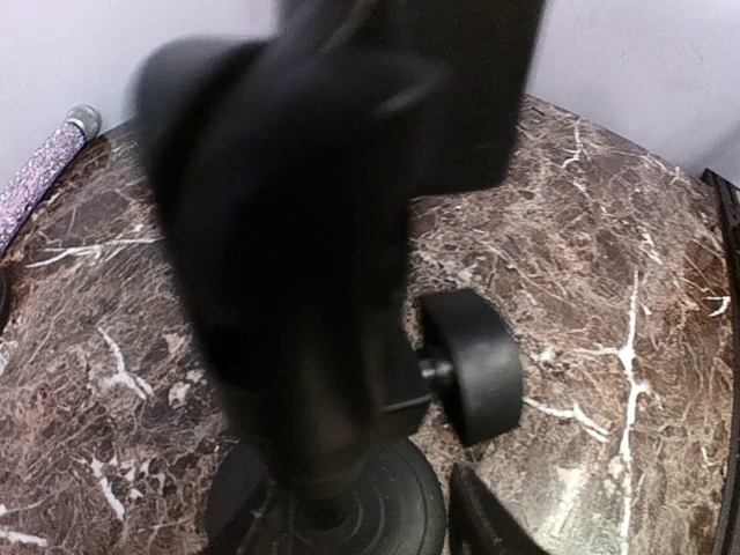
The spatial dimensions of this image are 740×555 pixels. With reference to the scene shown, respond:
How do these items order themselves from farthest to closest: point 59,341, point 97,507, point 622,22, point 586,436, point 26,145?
1. point 622,22
2. point 26,145
3. point 59,341
4. point 586,436
5. point 97,507

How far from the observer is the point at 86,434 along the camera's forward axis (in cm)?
17.9

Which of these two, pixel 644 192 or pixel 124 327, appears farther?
pixel 644 192

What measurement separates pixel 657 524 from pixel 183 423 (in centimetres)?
27.8

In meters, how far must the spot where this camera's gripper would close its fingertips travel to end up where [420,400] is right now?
0.050

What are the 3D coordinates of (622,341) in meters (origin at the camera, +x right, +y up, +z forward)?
(0.187, -0.045, 0.238)

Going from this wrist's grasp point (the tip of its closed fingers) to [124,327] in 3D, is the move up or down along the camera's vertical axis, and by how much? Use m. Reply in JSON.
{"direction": "up", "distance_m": 0.022}

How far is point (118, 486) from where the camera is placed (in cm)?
16.3

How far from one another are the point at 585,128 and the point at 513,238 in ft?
1.031

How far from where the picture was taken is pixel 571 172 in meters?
0.383

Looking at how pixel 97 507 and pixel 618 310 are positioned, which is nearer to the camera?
pixel 97 507

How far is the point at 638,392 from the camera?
21.2 cm

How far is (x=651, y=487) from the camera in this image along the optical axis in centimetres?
16.8

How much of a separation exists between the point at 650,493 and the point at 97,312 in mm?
375

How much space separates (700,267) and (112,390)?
0.506 meters

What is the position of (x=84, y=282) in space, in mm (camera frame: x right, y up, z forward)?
(-209, -3, 251)

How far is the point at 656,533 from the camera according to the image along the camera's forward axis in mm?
149

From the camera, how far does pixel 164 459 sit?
6.96 inches

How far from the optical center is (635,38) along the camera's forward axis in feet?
1.398

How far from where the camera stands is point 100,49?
364mm

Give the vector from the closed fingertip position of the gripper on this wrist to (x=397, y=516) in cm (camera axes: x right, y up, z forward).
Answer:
(1.5, -5.6, 6.9)

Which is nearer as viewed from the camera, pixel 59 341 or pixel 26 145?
pixel 59 341

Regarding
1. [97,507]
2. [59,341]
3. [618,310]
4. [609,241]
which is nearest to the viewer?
[97,507]

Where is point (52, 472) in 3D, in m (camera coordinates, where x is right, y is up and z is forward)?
(-0.175, -0.110, 0.159)

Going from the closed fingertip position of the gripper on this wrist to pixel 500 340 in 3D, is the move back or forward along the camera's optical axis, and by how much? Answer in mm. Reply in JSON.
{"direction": "back", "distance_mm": 32}

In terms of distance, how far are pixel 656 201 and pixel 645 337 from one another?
0.224 metres

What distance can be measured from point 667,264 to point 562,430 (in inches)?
8.83
